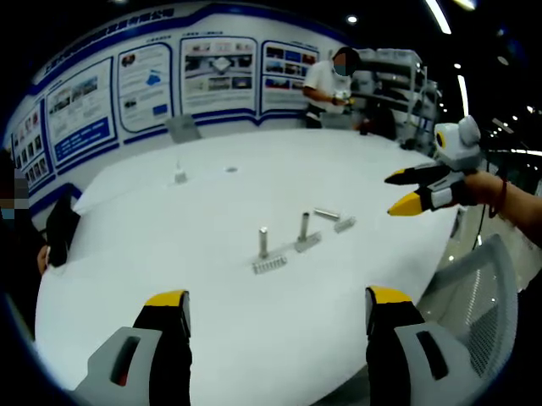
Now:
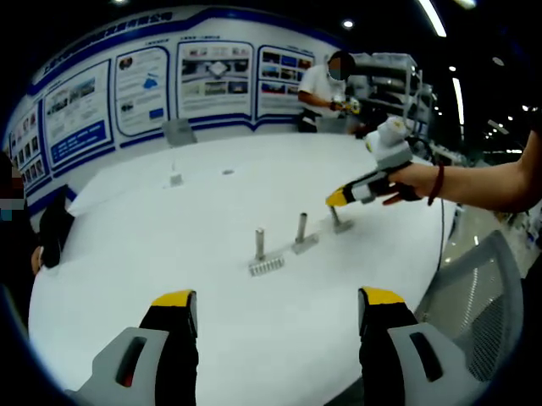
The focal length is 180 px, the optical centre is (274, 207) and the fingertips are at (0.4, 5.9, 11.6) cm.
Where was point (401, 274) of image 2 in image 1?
[402, 273]
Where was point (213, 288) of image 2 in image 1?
[215, 287]
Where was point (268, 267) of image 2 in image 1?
[271, 265]
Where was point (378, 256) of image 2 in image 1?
[379, 255]
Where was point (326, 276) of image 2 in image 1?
[328, 274]
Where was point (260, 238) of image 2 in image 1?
[263, 237]
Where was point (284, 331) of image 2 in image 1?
[285, 328]
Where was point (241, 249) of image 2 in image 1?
[244, 248]
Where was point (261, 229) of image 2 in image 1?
[264, 229]
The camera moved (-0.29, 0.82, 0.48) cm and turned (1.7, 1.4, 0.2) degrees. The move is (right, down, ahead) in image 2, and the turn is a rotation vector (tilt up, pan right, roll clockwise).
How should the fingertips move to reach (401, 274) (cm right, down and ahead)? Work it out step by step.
Match in image 1: (402, 273)
Lens distortion: too large to triangulate
Estimated depth: about 24.0 cm
Right of the camera: about 22.1 cm
Down from the camera: about 11.7 cm
Offset = (right, down, depth) - fingertips = (22.1, 11.7, 24.0) - (0.4, 5.9, 11.6) = (21.7, 5.8, 12.4) cm
Would the fingertips close on that exact spot? no
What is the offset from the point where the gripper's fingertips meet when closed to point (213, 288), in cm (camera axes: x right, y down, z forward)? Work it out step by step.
Match in image 1: (215, 287)
Lens distortion: too large to triangulate
Estimated depth: about 22.5 cm
Right of the camera: about -8.6 cm
Down from the camera: about 11.3 cm
Offset = (right, down, depth) - fingertips = (-8.6, 11.3, 22.5) - (0.4, 5.9, 11.6) = (-9.0, 5.4, 10.9) cm
Would the fingertips close on that exact spot? no
